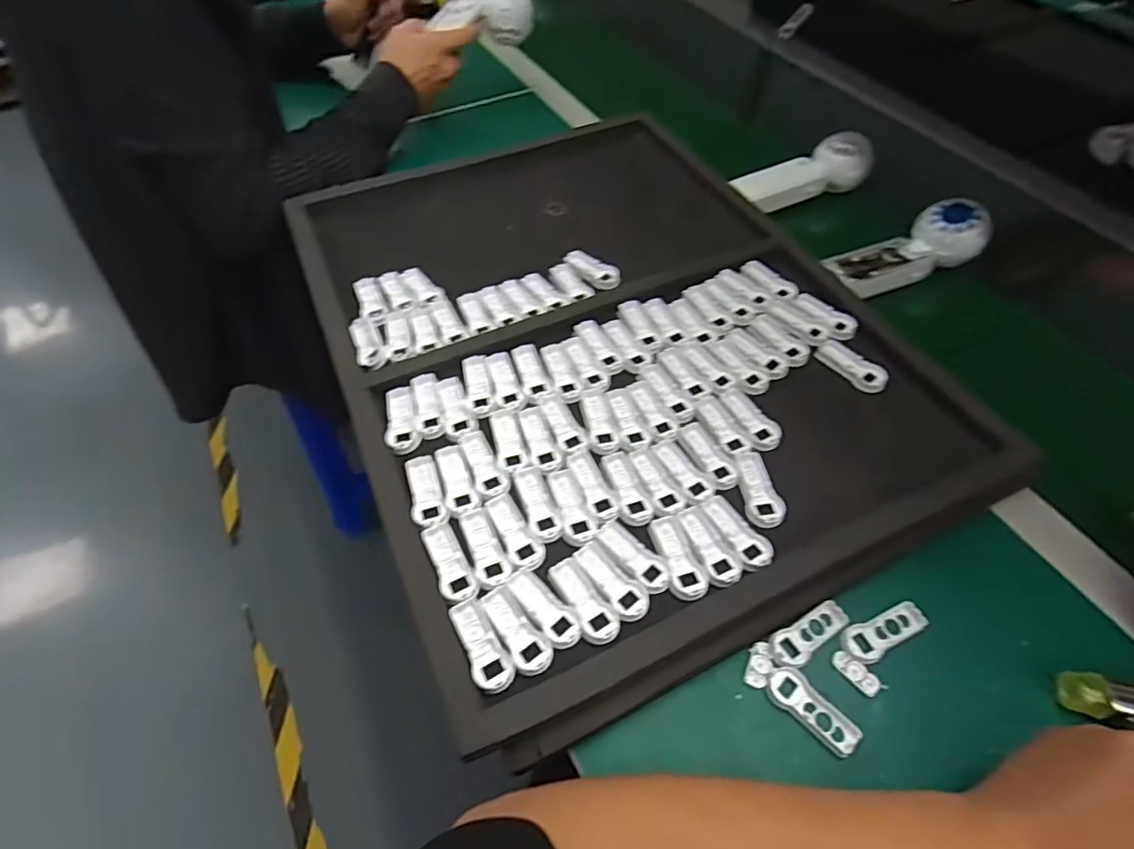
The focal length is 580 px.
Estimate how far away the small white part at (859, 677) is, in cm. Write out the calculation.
Edges: (834, 652), (878, 693)
Real size ≈ 3.8 cm
Size in the image = √((878 − 834)² + (693 − 652)²) = 60 px
Depth = focal length × real size ÷ size in the image = 580 × 3.8 ÷ 60 = 36.7 cm
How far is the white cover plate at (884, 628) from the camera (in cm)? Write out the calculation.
Edges: (848, 653), (917, 606)
Real size ≈ 5.5 cm
Size in the image = √((917 − 848)² + (653 − 606)²) = 83 px
Depth = focal length × real size ÷ size in the image = 580 × 5.5 ÷ 83 = 38.4 cm
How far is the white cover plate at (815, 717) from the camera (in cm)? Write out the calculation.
Edges: (772, 674), (854, 752)
Real size ≈ 6.9 cm
Size in the image = √((854 − 772)² + (752 − 674)²) = 113 px
Depth = focal length × real size ÷ size in the image = 580 × 6.9 ÷ 113 = 35.4 cm
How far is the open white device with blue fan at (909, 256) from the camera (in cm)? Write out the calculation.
Edges: (846, 286), (989, 212)
Real size ≈ 15.9 cm
Size in the image = √((989 − 846)² + (286 − 212)²) = 161 px
Depth = focal length × real size ÷ size in the image = 580 × 15.9 ÷ 161 = 57.3 cm
